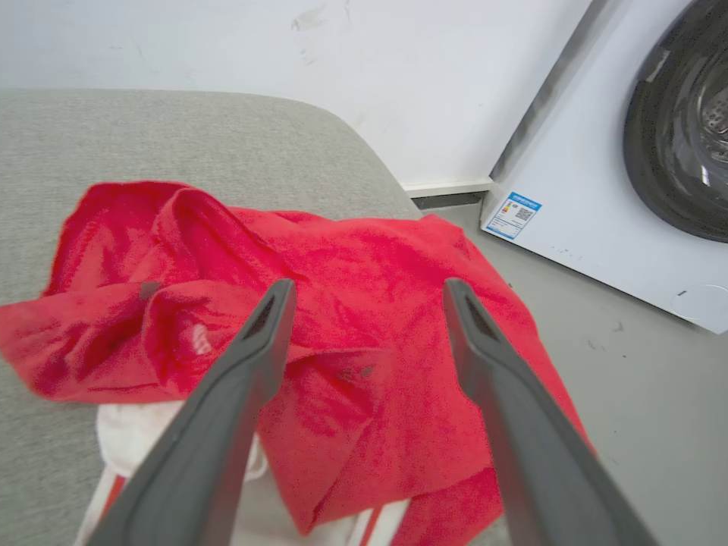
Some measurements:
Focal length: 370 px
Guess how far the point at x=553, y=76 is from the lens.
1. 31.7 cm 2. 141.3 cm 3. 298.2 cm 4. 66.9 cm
4
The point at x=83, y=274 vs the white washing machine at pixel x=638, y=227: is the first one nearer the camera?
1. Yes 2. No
1
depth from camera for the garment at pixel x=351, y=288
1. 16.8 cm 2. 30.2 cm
1
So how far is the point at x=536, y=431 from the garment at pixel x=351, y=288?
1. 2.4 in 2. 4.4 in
2
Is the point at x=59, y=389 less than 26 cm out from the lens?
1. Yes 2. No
1
